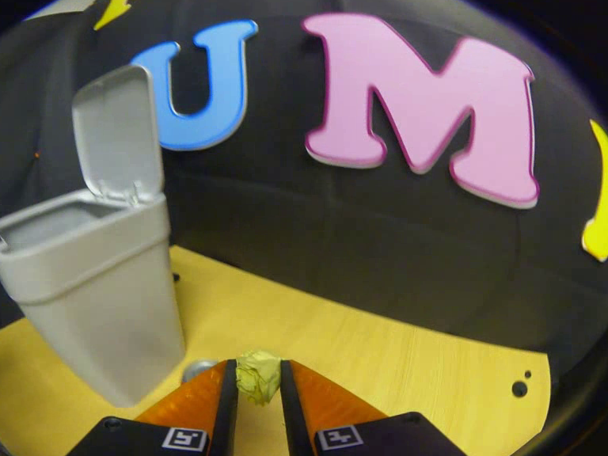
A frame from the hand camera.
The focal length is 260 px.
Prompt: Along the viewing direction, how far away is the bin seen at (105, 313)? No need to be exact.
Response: Approximately 0.17 m.

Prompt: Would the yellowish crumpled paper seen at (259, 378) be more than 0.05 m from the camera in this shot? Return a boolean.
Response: true

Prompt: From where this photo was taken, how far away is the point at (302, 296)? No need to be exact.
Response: It's 0.50 m away.

